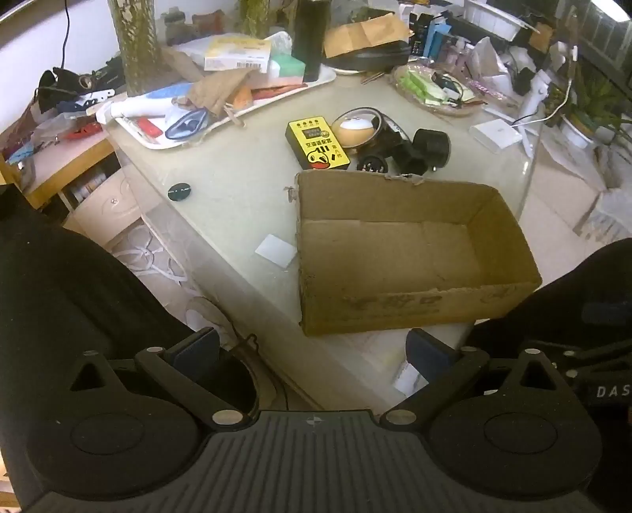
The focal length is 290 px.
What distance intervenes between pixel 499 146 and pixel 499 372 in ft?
1.85

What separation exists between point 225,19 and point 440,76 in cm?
62.3

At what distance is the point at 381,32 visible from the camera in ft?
1.62

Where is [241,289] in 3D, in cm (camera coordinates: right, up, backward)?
(-7.7, -2.8, -30.7)

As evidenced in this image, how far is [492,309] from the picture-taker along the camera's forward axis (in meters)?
0.25

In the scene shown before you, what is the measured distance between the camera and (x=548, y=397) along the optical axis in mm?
52

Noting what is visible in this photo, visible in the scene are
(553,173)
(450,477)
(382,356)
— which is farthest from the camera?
(553,173)

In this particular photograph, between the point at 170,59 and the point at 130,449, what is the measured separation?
0.59 metres

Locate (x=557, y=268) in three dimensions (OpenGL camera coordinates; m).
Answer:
(1.064, -0.026, -0.948)

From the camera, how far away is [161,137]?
390 mm

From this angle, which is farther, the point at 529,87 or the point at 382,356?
the point at 529,87

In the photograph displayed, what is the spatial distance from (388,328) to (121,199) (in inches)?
30.36

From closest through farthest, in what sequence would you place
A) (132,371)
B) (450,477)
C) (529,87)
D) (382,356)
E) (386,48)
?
1. (450,477)
2. (132,371)
3. (382,356)
4. (386,48)
5. (529,87)

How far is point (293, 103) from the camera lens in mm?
483

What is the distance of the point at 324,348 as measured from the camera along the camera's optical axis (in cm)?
25.8

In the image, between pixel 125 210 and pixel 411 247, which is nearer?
pixel 411 247

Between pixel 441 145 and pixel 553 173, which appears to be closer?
pixel 441 145

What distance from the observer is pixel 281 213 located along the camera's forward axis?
33.8 centimetres

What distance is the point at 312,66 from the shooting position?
50.8 cm

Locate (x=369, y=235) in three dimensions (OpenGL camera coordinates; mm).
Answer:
(62, 30, -323)

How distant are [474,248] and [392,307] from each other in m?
0.18

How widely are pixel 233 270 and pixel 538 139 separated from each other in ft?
2.81

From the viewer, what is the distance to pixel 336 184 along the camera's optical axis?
0.28m
